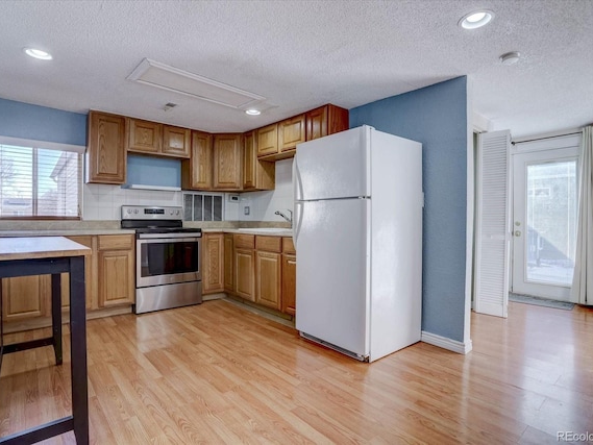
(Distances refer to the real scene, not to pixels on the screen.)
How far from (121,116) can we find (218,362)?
2.86 meters

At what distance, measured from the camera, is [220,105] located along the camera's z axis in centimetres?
332

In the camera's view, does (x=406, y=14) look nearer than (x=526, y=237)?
Yes

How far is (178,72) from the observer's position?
99.7 inches

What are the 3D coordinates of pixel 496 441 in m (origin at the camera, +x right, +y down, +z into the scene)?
(0.93, 1.02, 1.56)

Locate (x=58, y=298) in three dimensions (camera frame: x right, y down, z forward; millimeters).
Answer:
(-1600, 512, 2196)

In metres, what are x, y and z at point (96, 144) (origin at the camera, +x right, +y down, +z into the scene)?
(-2.13, -0.83, 3.48)

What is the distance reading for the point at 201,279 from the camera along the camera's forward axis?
13.1ft

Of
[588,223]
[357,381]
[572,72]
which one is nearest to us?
[357,381]

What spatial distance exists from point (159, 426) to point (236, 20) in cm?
222

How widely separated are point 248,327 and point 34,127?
298 centimetres

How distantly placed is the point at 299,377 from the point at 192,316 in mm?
1735

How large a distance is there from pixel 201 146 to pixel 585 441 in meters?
4.25

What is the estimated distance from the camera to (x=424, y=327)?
2.85 metres

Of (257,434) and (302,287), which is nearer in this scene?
(257,434)

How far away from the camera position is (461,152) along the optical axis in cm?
262

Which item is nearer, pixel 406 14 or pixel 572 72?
pixel 406 14

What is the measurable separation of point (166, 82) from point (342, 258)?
2.04 m

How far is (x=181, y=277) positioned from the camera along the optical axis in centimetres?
384

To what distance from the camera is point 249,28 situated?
197cm

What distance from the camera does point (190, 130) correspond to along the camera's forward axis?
4152 millimetres

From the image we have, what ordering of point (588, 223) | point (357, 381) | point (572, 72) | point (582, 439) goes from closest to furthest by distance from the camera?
point (582, 439) → point (357, 381) → point (572, 72) → point (588, 223)

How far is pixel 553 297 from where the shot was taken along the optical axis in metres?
4.33
